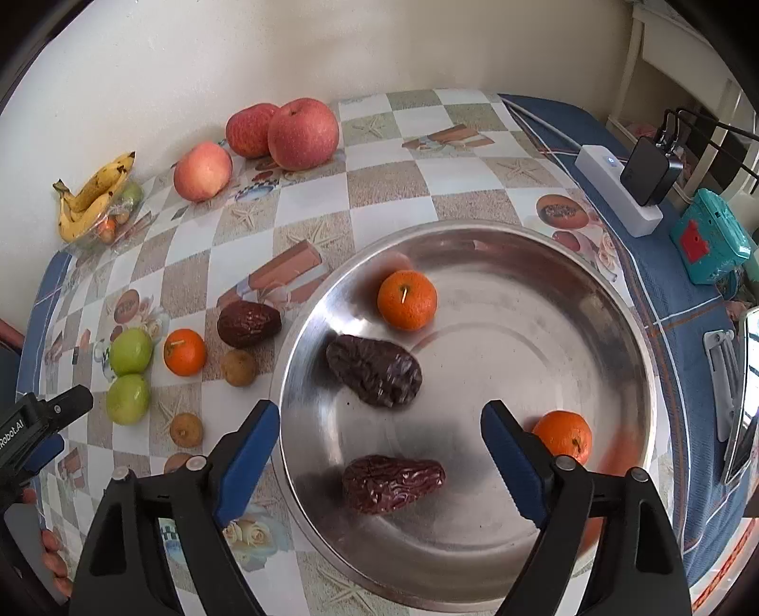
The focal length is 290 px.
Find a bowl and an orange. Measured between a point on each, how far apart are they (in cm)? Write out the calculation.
Bowl: pixel (531, 330), depth ≈ 17.1 cm
Orange: pixel (407, 298), depth ≈ 16.0 cm
Difference across the image ≈ 8.5 cm
Depth difference = 17.1 − 16.0 = 1.1 cm
Straight-line distance = √(difference across the image² + depth difference²) = √(8.5² + 1.1²) = 8.6 cm
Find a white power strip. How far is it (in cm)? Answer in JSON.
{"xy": [599, 165], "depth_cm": 19.8}
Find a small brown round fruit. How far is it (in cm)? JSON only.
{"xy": [185, 430], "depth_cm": 15.2}
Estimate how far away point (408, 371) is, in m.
0.147
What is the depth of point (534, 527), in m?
0.124
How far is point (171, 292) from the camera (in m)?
0.219
